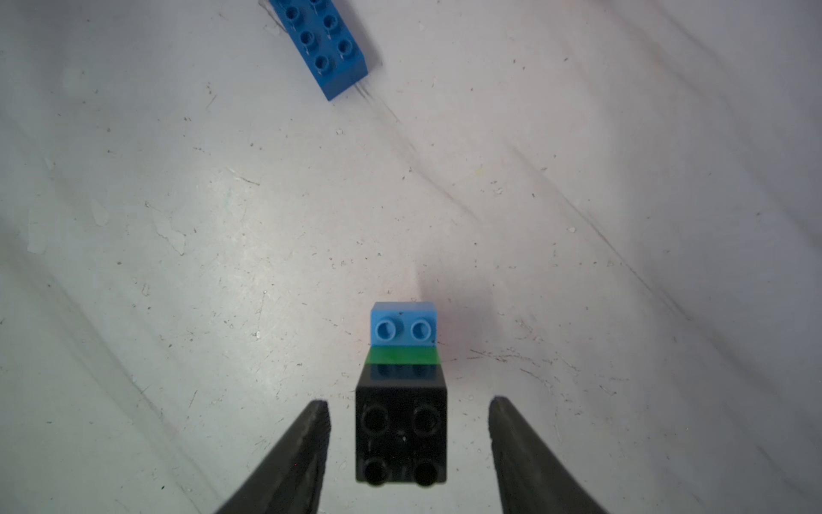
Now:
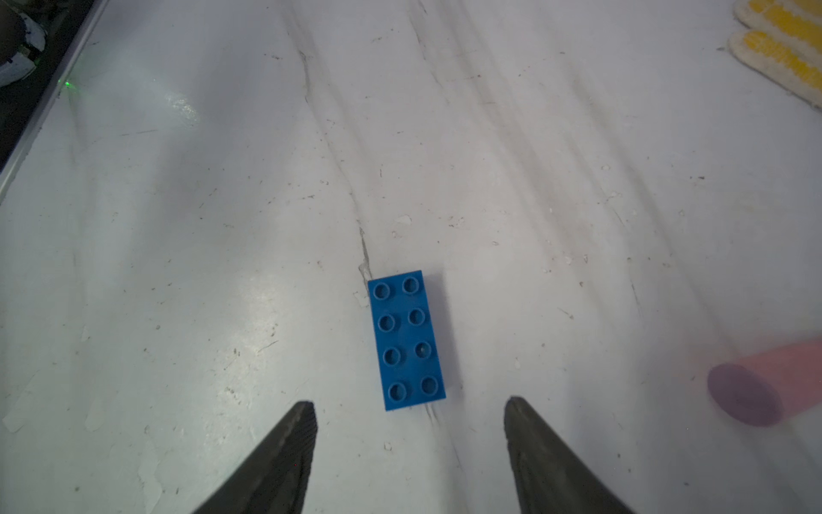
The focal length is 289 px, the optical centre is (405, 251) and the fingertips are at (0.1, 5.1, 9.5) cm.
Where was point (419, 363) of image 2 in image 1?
[331, 34]
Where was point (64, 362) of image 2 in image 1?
[46, 190]
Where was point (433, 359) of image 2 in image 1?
[342, 27]
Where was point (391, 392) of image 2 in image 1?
[317, 64]
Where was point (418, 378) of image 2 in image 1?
[334, 46]
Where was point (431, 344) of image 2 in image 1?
[336, 15]
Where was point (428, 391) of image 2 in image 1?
[345, 50]
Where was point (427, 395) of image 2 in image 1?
[346, 56]
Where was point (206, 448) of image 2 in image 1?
[200, 194]
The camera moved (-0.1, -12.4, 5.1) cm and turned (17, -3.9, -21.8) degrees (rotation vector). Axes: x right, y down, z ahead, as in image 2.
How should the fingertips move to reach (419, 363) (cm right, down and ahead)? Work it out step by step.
Match in image 1: (331, 34)
Lens distortion: small, but non-square pixels can throw off triangulation
Depth by eye ~ 15.2 cm
Right of the camera ~ 0.7 cm
Down from the camera ~ 5.5 cm
Offset = (right, down, depth) - fingertips = (0.7, 5.5, 15.2) - (0.1, 5.1, 9.5) = (0.6, 0.4, 5.7) cm
Between the fingers? no
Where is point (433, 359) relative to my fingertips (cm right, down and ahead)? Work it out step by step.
Match in image 1: (342, 27)
Lens distortion: small, but non-square pixels can throw off triangulation
Depth by eye ~ 15.2 cm
Right of the camera ~ 1.5 cm
Down from the camera ~ 5.3 cm
Offset = (right, down, depth) - fingertips = (1.5, 5.3, 15.2) - (0.1, 5.1, 9.5) = (1.4, 0.2, 5.7) cm
Between the fingers? no
